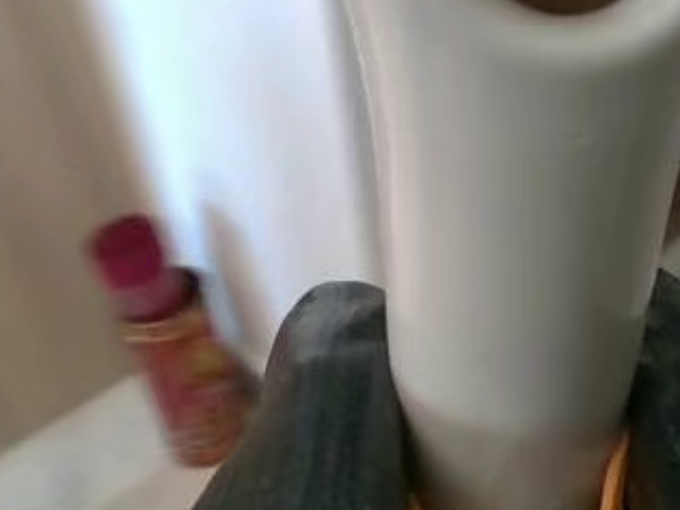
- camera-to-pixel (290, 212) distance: 82.7 centimetres
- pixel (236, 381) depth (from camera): 108.4 centimetres
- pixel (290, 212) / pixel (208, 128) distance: 12.4 centimetres
